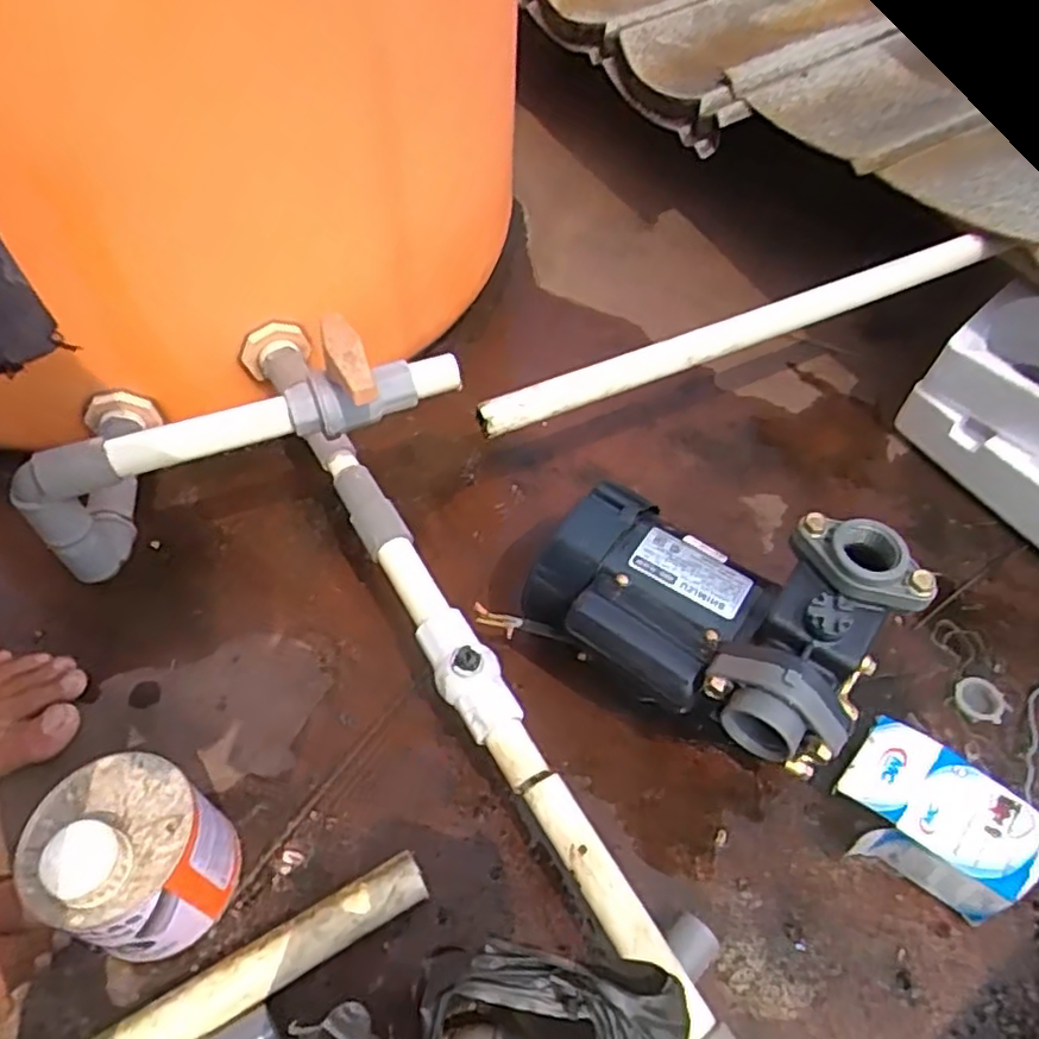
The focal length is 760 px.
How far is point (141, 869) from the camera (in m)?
0.424
